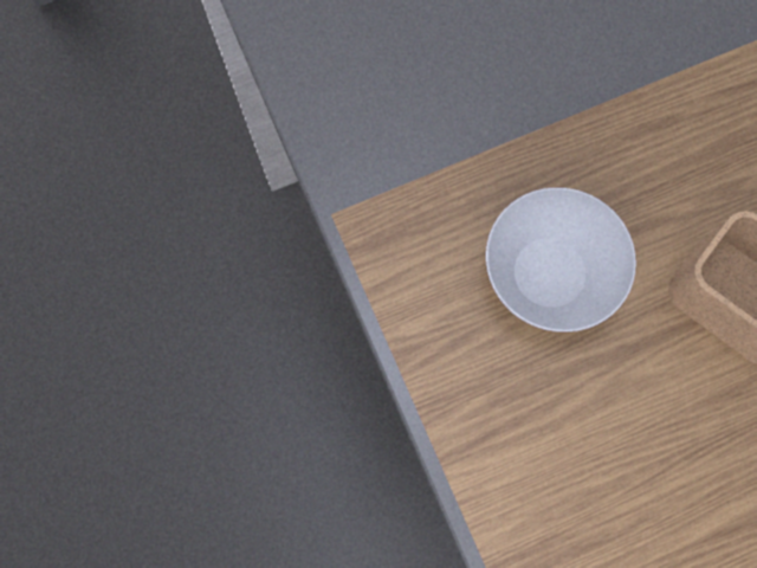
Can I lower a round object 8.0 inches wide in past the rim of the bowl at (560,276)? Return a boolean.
False
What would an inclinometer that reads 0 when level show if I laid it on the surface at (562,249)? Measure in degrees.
1
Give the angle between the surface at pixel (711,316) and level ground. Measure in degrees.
90
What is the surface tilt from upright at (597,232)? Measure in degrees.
35
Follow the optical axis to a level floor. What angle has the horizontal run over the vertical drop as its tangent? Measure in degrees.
14
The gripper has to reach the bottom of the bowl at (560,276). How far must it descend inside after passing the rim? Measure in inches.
1.6
